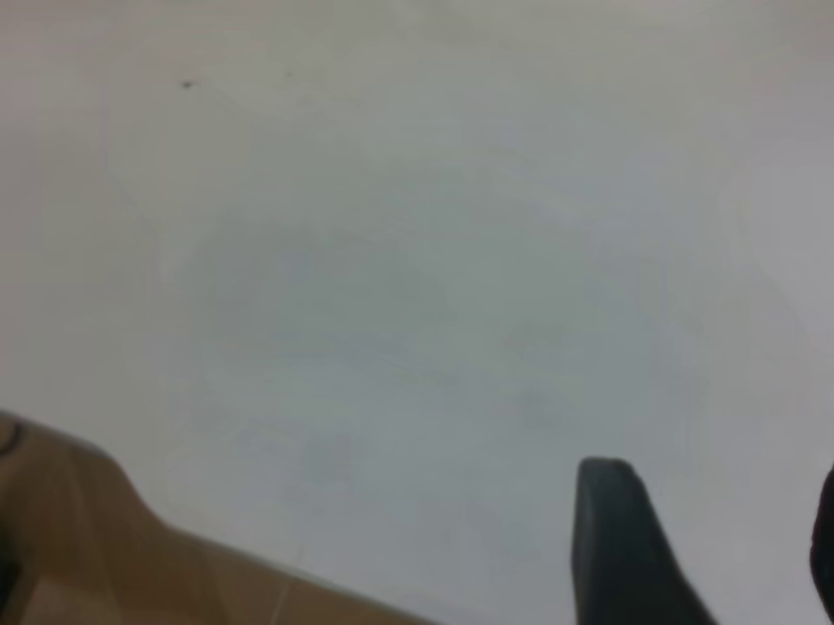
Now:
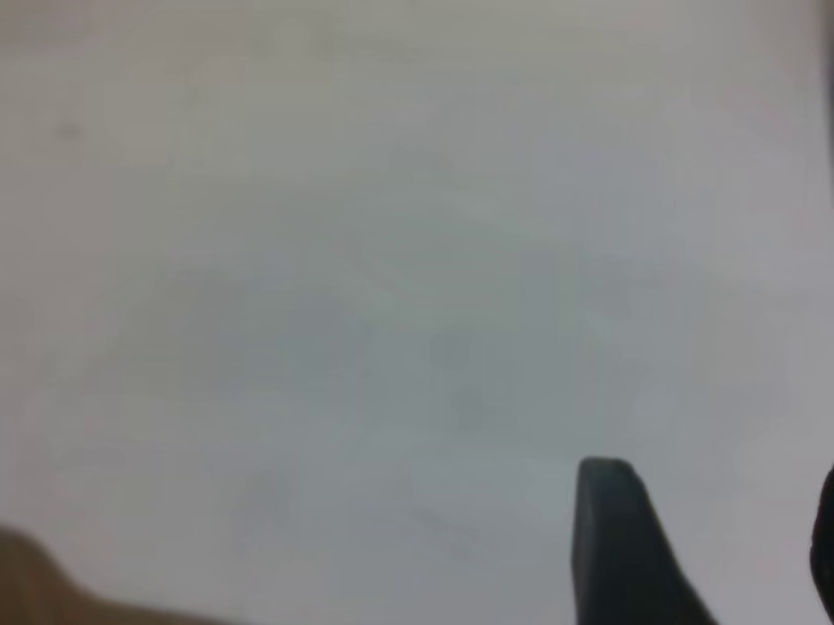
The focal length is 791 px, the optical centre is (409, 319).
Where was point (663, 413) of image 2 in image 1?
[742, 443]
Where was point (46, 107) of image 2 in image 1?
[171, 56]
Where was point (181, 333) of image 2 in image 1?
[272, 293]
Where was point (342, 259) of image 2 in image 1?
[435, 242]
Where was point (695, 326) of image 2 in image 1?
[787, 359]
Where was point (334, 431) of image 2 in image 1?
[406, 410]
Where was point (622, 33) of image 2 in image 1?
[751, 50]
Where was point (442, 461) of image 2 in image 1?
[509, 456]
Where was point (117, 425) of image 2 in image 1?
[201, 371]
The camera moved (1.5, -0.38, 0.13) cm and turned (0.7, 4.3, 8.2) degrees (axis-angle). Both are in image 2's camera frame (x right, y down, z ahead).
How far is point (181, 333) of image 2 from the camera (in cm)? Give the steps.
Same point in image 1: (272, 293)
Lens distortion: small
Without the rotation = (272, 293) rotated by (-0.7, -4.3, -8.2) degrees = (208, 327)
Disparity in x = 208 - 181 = 27 px
Pixels from centre = 208 - 409 = -201 px
Depth = (focal length * move right - pixels from centre * move ahead) / disparity = (791 * 1.5 - (-201) * 0.13) / 27 = (1186.5 - (-26.13)) / 27 = 1212.63 / 27 = 44.9 cm
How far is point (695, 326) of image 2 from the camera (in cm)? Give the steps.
Same point in image 1: (787, 359)
Lens distortion: small
Without the rotation = (787, 359) rotated by (-0.7, -4.3, -8.2) degrees = (719, 319)
Disparity in x = 719 - 695 = 24 px
Pixels from centre = 719 - 409 = 310 px
Depth = (focal length * move right - pixels from centre * move ahead) / disparity = (791 * 1.5 - 310 * 0.13) / 24 = (1186.5 - 40.3) / 24 = 1146.2 / 24 = 47.8 cm
